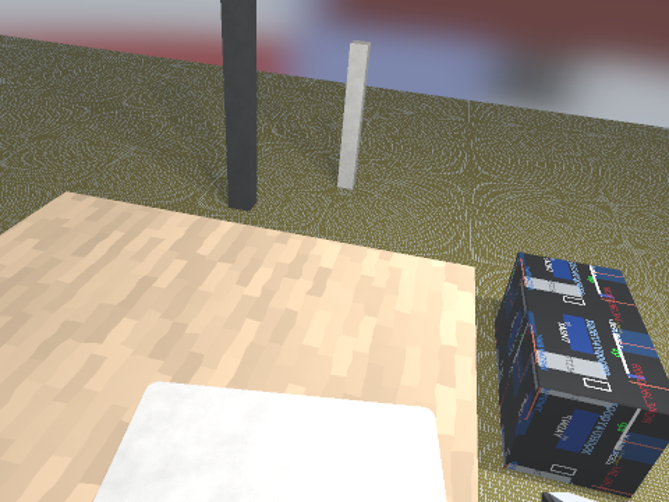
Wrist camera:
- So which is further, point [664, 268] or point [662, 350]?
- I'd go with point [664, 268].
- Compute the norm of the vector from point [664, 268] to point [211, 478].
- ~2.6 m
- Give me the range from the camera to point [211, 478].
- About 0.5 m from the camera.
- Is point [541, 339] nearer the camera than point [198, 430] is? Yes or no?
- No
